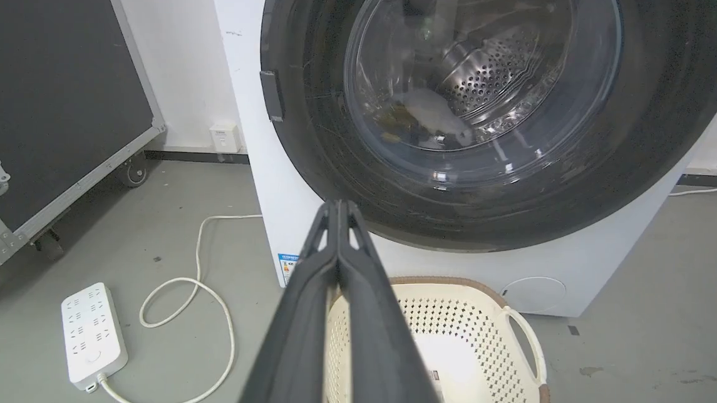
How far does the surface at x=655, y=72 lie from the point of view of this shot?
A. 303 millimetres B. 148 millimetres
A.
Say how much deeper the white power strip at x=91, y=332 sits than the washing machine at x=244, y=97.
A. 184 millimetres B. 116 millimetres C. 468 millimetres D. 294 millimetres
A.
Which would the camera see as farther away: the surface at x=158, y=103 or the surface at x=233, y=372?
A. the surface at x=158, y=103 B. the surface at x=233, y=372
A.
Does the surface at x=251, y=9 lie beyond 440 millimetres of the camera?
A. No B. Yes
A.
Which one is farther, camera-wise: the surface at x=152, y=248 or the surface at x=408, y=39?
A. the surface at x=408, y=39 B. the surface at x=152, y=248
B.
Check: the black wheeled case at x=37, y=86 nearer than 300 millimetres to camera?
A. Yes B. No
B.
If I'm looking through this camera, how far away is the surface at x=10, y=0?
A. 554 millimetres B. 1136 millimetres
A.
